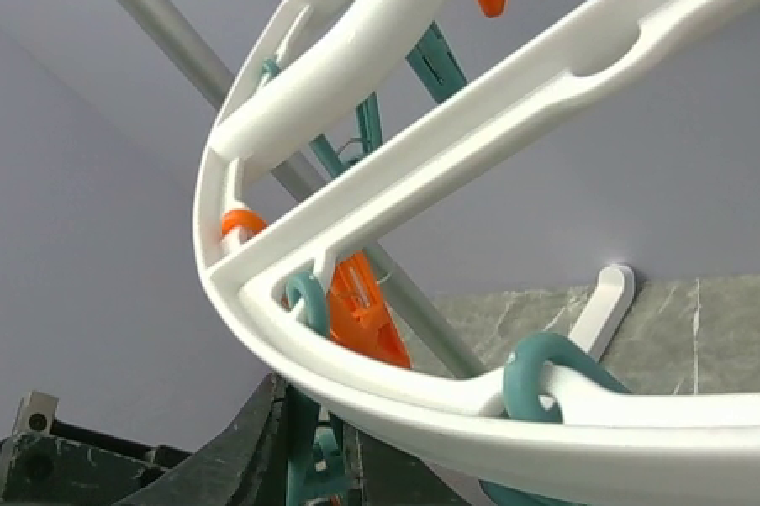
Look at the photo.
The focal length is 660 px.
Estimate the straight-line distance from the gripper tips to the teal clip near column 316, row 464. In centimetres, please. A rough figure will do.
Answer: 2 centimetres
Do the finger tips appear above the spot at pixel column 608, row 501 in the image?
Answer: yes
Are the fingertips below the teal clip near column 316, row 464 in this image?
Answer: no
